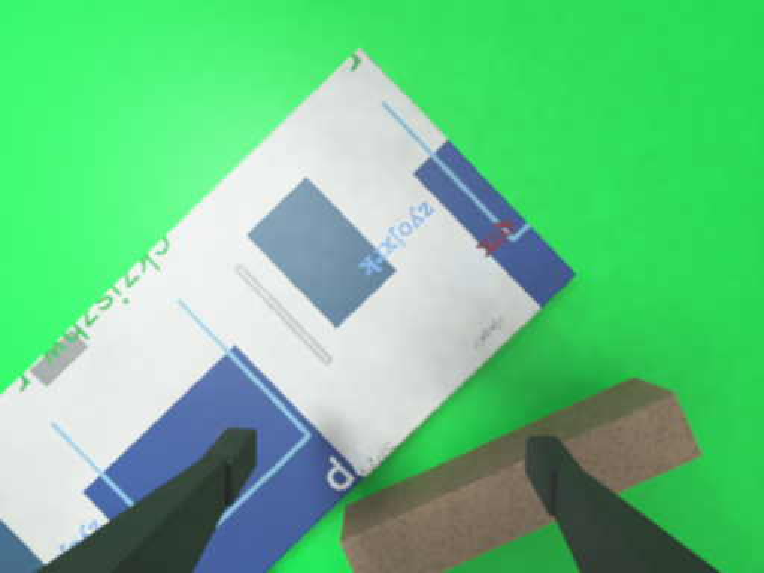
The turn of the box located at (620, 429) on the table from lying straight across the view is 24°.
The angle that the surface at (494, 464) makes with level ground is 89°.
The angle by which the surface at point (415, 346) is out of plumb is 90°.
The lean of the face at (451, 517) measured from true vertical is 90°.
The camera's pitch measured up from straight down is 1°.
